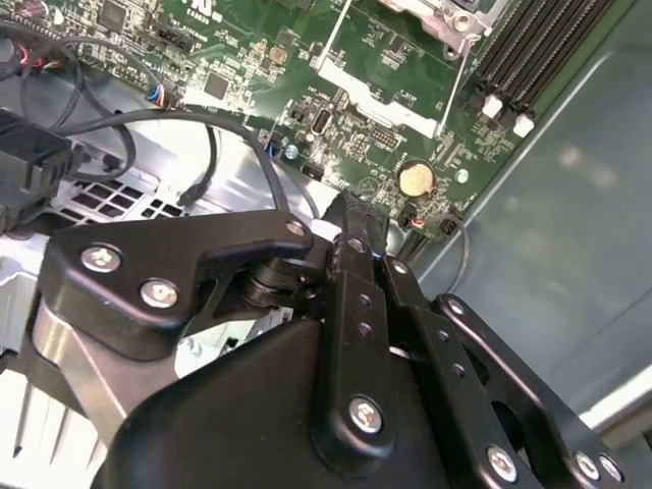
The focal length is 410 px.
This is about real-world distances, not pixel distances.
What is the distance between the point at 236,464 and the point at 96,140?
25.2cm

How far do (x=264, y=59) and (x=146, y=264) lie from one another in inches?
6.56

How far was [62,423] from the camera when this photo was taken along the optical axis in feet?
1.396

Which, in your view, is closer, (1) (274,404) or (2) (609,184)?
(1) (274,404)

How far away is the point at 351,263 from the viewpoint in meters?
0.114

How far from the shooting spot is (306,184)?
259 millimetres

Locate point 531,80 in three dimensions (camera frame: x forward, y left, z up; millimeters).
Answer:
(207, -107, 84)

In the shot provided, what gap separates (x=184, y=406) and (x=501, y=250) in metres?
0.187

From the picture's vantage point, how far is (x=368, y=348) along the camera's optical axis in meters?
0.077

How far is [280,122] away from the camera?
0.225 metres

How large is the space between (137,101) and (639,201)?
0.819 ft

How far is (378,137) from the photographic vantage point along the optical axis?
0.228 meters

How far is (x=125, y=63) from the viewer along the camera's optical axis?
0.696 feet

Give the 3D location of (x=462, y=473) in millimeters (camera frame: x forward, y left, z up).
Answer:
(65, -22, -37)

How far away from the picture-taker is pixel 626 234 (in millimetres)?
145

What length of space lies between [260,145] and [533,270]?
14.5 cm

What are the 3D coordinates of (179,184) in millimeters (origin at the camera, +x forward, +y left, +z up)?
(262, 93, 37)

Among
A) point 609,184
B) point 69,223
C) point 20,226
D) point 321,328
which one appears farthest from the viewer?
point 69,223

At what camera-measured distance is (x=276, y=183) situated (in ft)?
0.655

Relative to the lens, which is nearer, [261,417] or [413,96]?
[261,417]

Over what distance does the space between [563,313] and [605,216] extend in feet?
0.136

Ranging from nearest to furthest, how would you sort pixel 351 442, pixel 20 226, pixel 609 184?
pixel 351 442 < pixel 609 184 < pixel 20 226

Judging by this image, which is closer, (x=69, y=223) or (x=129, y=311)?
(x=129, y=311)
